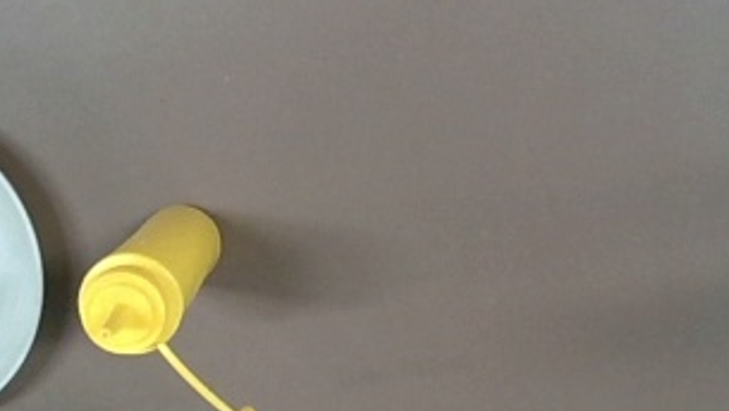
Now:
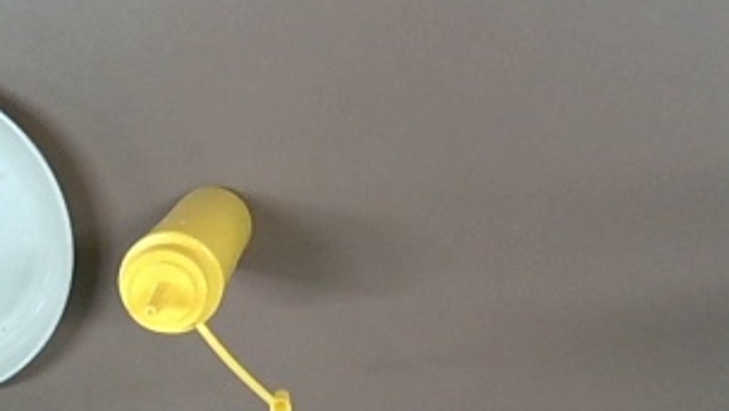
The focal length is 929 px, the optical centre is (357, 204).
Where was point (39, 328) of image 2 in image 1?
[12, 353]
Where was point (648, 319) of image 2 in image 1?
[623, 321]
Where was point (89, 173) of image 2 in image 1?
[57, 196]
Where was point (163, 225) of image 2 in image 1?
[124, 247]
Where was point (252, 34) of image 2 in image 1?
[212, 51]
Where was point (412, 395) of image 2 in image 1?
[389, 406]
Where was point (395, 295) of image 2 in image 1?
[367, 306]
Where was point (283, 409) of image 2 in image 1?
out of view
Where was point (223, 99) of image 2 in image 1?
[187, 117]
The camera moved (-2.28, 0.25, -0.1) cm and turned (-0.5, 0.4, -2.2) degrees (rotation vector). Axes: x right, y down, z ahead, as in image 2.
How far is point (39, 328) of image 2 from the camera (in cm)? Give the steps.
In image 1: (12, 353)
Lens distortion: small
Without the rotation = (12, 353) rotated by (0.5, -0.4, 2.2) degrees = (0, 332)
Shift in x = 0 - 39 = -39 px
Pixels from centre = 0 - 357 = -357 px
Depth = (focal length × move right - pixels from centre × move ahead) / shift = (929 × (-2.28) - (-357) × (-0.1)) / (-39) = (-2118.12 - 35.7) / (-39) = -2153.82 / (-39) = 55.2 cm
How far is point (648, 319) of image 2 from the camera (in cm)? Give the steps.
In image 1: (623, 321)
Lens distortion: small
Without the rotation = (623, 321) rotated by (0.5, -0.4, 2.2) degrees = (611, 323)
Shift in x = 611 - 648 = -37 px
Pixels from centre = 611 - 357 = 254 px
Depth = (focal length × move right - pixels from centre × move ahead) / shift = (929 × (-2.28) - 254 × (-0.1)) / (-37) = (-2118.12 - (-25.4)) / (-37) = -2092.72 / (-37) = 56.6 cm
